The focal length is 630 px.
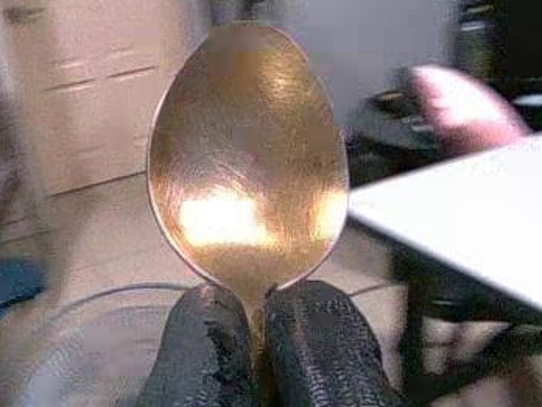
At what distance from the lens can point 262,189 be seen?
0.373ft

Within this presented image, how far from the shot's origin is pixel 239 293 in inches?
4.30

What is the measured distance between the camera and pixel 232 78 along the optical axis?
0.397 feet

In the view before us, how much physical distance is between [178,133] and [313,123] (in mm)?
25

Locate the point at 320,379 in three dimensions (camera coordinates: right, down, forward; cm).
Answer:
(0.5, 1.9, 6.8)

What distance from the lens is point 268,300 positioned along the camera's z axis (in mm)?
102

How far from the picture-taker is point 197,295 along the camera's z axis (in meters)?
0.099

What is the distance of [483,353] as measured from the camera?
795mm

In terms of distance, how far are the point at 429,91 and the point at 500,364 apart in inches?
16.76

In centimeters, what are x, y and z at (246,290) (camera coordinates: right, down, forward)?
(-0.4, 1.5, 10.8)

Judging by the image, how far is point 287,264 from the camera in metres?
0.111

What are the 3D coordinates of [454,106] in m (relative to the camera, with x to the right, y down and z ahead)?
(0.264, -0.138, 0.967)

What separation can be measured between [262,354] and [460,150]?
89.6cm

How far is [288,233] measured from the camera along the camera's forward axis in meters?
0.113

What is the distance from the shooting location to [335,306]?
0.308 ft

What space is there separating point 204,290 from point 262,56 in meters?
0.049
